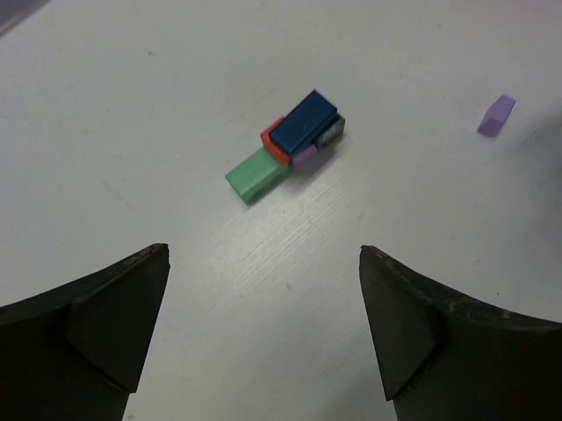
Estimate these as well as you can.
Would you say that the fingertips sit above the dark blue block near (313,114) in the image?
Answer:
No.
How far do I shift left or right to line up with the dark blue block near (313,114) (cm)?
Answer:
right 4
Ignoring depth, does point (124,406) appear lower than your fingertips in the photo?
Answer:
Yes.
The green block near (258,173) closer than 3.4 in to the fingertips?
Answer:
No.
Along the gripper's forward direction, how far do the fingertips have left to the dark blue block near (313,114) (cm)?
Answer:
18
